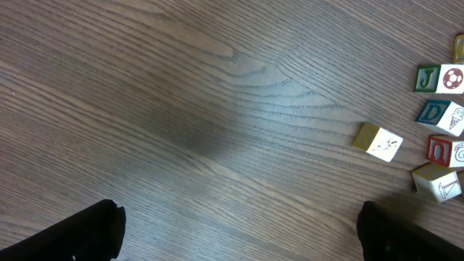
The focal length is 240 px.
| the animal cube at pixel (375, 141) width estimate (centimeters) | 2.9 |
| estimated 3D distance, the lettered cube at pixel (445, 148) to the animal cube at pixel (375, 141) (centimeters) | 9.0 |
